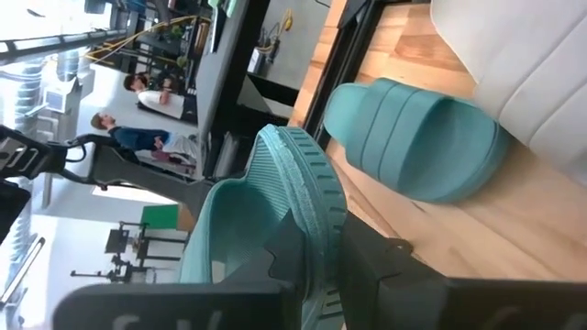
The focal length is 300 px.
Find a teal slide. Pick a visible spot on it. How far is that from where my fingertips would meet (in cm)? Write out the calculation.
Where the fingertips would meet: pixel (319, 218), depth ≈ 10.9 cm
Teal slide: pixel (420, 138), depth ≈ 26.0 cm
Forward = object depth - fingertip depth = 26.0 - 10.9 = 15.1 cm
Right of the fingertips ≈ 10.3 cm
Down from the fingertips ≈ -4.4 cm
Distance = sqrt(forward^2 + right^2 + down^2) = sqrt(15.1^2 + 10.3^2 + (-4.4)^2) = 18.8 cm
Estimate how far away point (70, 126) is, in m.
4.79
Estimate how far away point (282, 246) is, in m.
0.07
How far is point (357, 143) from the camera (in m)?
0.31
